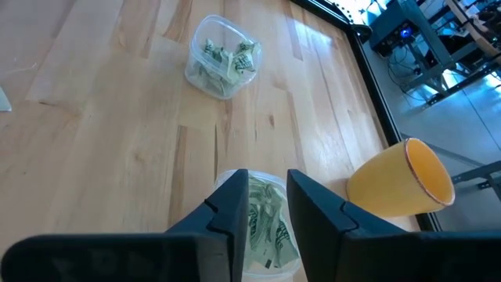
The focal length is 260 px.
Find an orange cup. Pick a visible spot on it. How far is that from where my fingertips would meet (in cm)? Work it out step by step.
Where the fingertips would meet: pixel (274, 183), depth ≈ 10.9 cm
Orange cup: pixel (401, 186), depth ≈ 28.8 cm
Ahead = object depth − fingertip depth = 28.8 − 10.9 = 17.9 cm
Right of the fingertips ≈ 16.2 cm
Down from the fingertips ≈ 3.5 cm
Straight-line distance = √(ahead² + right² + down²) = √(17.9² + 16.2² + 3.5²) = 24.4 cm
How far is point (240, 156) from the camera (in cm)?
30.0
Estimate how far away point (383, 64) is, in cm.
321.1
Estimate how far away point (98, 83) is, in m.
0.254
